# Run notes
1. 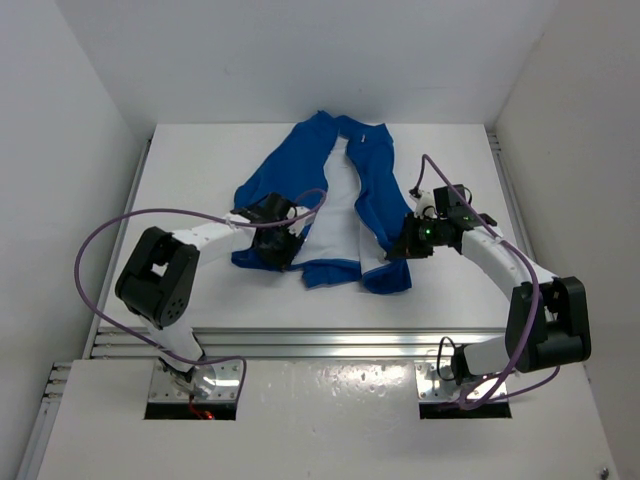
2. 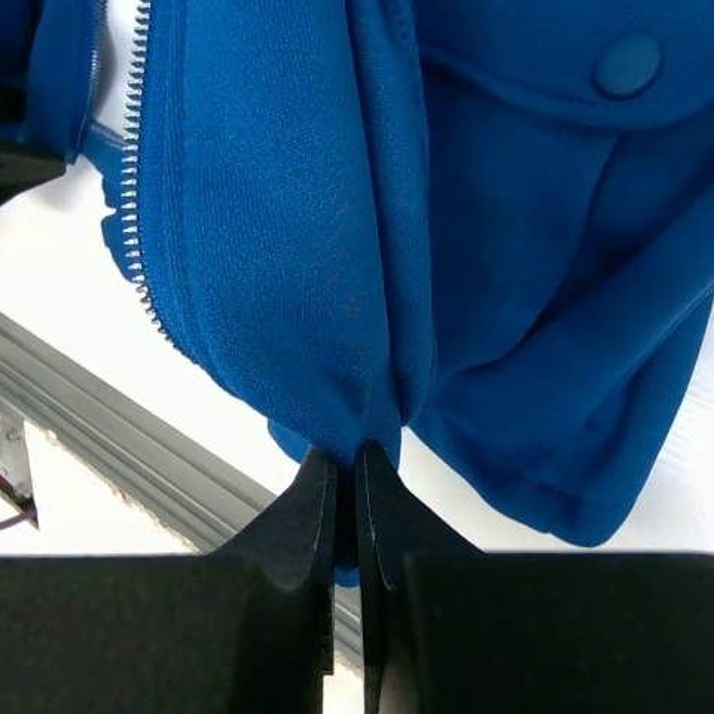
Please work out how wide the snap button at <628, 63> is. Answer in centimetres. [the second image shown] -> 1.4 centimeters
